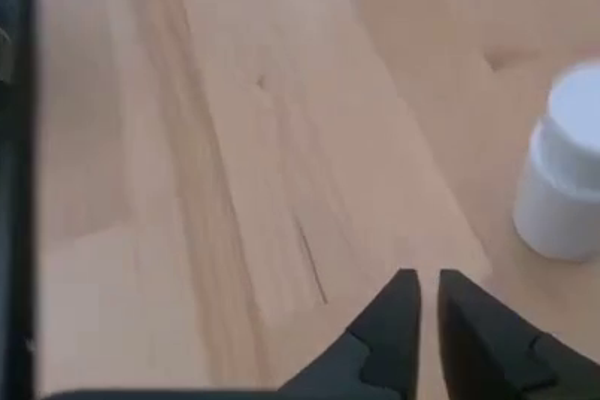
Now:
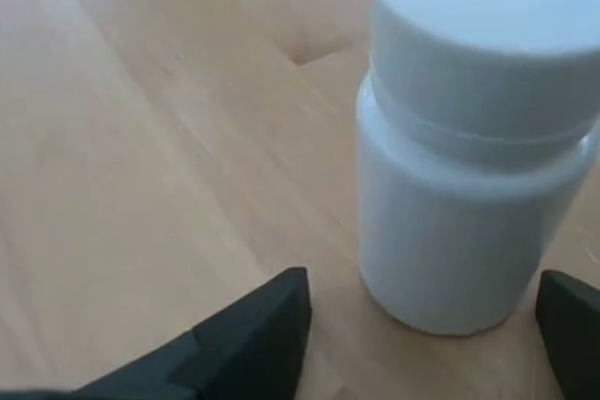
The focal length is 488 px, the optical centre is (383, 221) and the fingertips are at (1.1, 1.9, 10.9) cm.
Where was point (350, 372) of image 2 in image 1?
[496, 265]
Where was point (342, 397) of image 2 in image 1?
[491, 276]
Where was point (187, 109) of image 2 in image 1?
[418, 97]
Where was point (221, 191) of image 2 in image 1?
[439, 154]
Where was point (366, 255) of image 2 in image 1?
[523, 215]
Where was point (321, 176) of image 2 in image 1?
[499, 152]
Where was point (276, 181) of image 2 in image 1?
[471, 151]
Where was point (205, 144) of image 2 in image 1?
[430, 121]
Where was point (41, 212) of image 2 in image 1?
[348, 154]
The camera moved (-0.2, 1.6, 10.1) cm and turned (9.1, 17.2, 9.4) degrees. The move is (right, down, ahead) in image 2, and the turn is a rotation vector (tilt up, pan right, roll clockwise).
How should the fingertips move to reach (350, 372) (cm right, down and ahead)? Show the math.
Match in image 1: (496, 265)
Lens distortion: small
Corrected for the turn = (496, 265) rotated by (-9.1, -17.2, -9.4) degrees = (361, 336)
Parallax in y = 336 − 372 = -36 px
Pixels from centre = 336 − 221 = 115 px
Depth = (focal length × move down − pixels from centre × move ahead) ÷ parallax = (488 × 1.6 − 115 × 10.1) ÷ (-36) = (780.8 − 1161.5) ÷ (-36) = -380.7 ÷ (-36) = 10.6 cm
Right of the camera = (x − centre x) × depth ÷ focal length = (350 − 383) × 10.6 ÷ 488 = -0.7 cm
Down from the camera = (y − centre y) × depth ÷ focal length = (372 − 221) × 10.6 ÷ 488 = 3.3 cm
Offset = (right, down, depth) − fingertips = (-0.7, 3.3, 10.6) − (1.1, 1.9, 10.9) = (-1.8, 1.4, -0.3) cm
Between the fingers? maybe
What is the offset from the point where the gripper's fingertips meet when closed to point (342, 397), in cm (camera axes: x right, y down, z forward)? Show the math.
Match in image 1: (491, 276)
Lens distortion: small
Corrected for the turn = (491, 276) rotated by (-9.1, -17.2, -9.4) degrees = (358, 348)
Parallax in y = 348 − 397 = -49 px
Pixels from centre = 348 − 221 = 127 px
Depth = (focal length × move down − pixels from centre × move ahead) ÷ parallax = (488 × 1.6 − 127 × 10.1) ÷ (-49) = (780.8 − 1282.7) ÷ (-49) = -501.9 ÷ (-49) = 10.2 cm
Right of the camera = (x − centre x) × depth ÷ focal length = (342 − 383) × 10.2 ÷ 488 = -0.9 cm
Down from the camera = (y − centre y) × depth ÷ focal length = (397 − 221) × 10.2 ÷ 488 = 3.7 cm
Offset = (right, down, depth) − fingertips = (-0.9, 3.7, 10.2) − (1.1, 1.9, 10.9) = (-2.0, 1.8, -0.7) cm
Between the fingers? maybe
